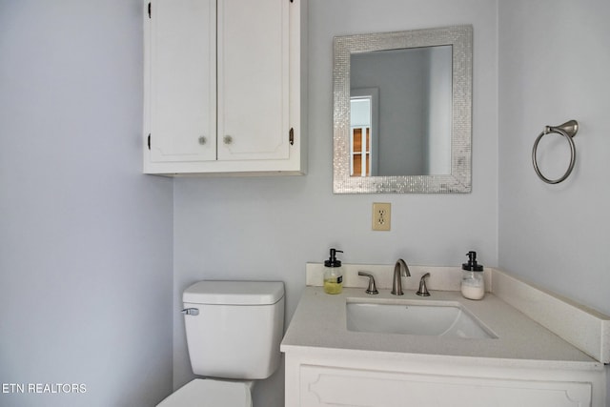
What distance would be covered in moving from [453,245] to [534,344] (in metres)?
0.51

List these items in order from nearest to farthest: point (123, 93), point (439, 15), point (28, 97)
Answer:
point (28, 97), point (123, 93), point (439, 15)

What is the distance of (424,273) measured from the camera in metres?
1.18

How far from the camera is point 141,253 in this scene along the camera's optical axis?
3.66 ft

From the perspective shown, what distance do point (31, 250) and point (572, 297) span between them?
1529mm

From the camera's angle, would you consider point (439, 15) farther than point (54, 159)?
Yes

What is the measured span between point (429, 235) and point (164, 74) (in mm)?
1340

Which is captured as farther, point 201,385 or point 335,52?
point 335,52

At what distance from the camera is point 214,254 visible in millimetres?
1336

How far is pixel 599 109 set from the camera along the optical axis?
2.23ft

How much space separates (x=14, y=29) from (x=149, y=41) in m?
0.46

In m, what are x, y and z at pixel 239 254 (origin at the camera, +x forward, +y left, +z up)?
(1.32, 0.33, -0.26)

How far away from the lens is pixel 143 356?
1122mm

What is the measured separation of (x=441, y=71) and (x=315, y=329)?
3.98ft

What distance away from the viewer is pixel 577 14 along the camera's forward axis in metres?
0.75

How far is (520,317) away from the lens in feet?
2.92

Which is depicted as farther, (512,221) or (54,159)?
(512,221)

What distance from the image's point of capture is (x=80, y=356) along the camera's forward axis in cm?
83

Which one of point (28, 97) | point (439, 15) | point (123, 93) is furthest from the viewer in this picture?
point (439, 15)

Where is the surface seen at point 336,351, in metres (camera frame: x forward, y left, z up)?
(0.70, -0.09, -0.40)

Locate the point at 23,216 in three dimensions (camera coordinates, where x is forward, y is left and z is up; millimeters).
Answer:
(701, 753, -36)

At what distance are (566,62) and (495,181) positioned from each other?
51 centimetres

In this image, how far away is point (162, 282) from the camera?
4.17 feet
